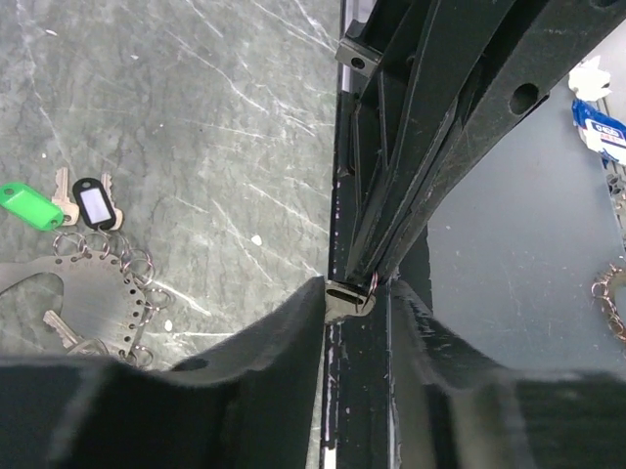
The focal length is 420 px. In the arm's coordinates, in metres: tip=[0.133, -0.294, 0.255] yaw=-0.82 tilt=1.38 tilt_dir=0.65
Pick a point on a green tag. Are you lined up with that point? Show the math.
Green tag: pixel (20, 199)
Spot straight below the gripper: (357, 286)
Offset right in the picture: about -0.182 m
Offset up in the picture: about 0.116 m
Picture right, in the arm's axes = (cos(yaw), sin(yaw)) = (cos(-0.82), sin(-0.82)) = (0.682, -0.731)
Picture up, in the arm's axes = (-sin(yaw), cos(yaw)) = (0.731, 0.682)
Move = offset right * picture right + offset up * picture up = -0.182 * (0.682, -0.731) + 0.116 * (0.731, 0.682) = (-0.039, 0.212) m
Target = tip + move = (0.133, -0.294) + (-0.039, 0.212) = (0.094, -0.082) m
Distance to move = sqrt((-0.039)^2 + 0.212^2) = 0.216 m
Lined up (within 0.02 m)? 0.216 >= 0.02, so no
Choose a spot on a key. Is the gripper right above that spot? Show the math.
Key: pixel (60, 199)
Spot straight below the gripper: (357, 286)
Offset right in the picture: about -0.159 m
Offset up in the picture: about 0.123 m
Picture right, in the arm's axes = (cos(yaw), sin(yaw)) = (cos(-0.82), sin(-0.82)) = (0.682, -0.731)
Picture up, in the arm's axes = (-sin(yaw), cos(yaw)) = (0.731, 0.682)
Move = offset right * picture right + offset up * picture up = -0.159 * (0.682, -0.731) + 0.123 * (0.731, 0.682) = (-0.019, 0.200) m
Target = tip + move = (0.133, -0.294) + (-0.019, 0.200) = (0.114, -0.094) m
Distance to move = sqrt((-0.019)^2 + 0.200^2) = 0.201 m
Lined up (within 0.02 m)? 0.201 >= 0.02, so no
